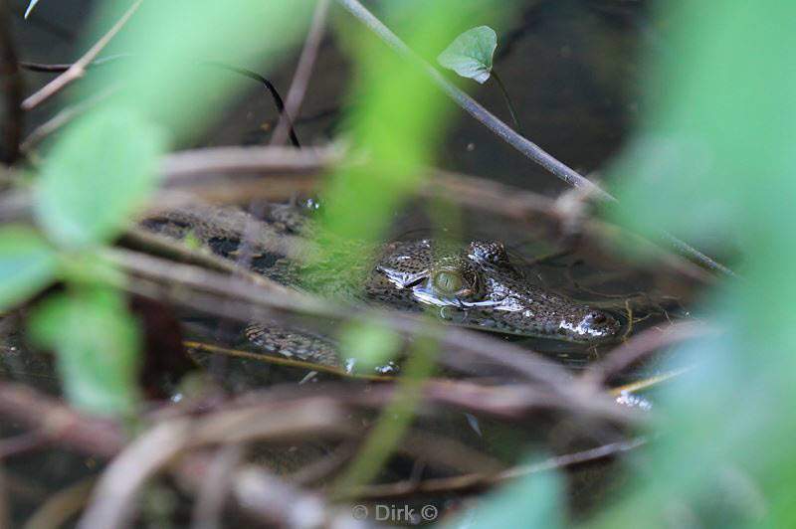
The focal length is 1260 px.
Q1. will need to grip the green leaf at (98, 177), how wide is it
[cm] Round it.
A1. About 3 centimeters, judging by the image.

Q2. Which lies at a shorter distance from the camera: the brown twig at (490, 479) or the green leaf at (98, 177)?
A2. The green leaf is closest.

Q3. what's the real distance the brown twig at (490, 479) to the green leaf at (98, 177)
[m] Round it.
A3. It comes to 0.21 meters.

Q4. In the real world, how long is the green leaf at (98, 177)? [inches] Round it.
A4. 2 inches end to end.

